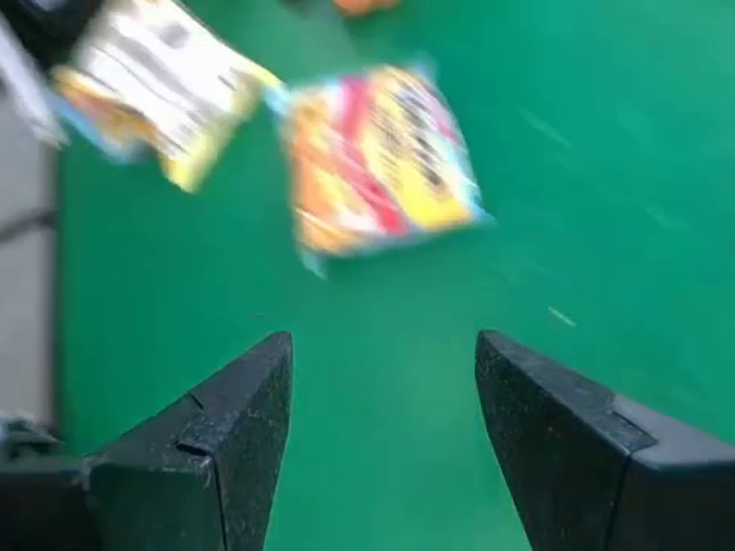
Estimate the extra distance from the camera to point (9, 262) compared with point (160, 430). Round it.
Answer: 15 in
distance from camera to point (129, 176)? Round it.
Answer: 17 in
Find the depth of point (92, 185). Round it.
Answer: 17 in
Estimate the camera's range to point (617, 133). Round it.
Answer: 12 in
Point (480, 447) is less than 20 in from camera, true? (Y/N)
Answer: Y
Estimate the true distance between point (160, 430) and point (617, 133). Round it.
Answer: 13 in
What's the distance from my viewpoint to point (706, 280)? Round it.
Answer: 11 in
